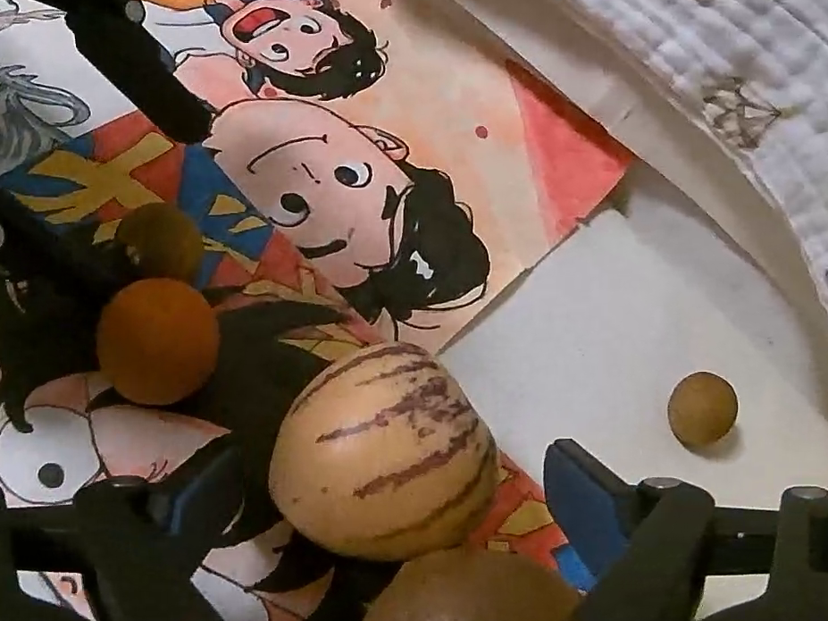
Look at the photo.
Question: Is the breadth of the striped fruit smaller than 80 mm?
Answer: Yes

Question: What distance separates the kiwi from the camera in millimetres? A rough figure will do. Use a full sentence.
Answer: Measured from the camera, the kiwi is 130 mm away.

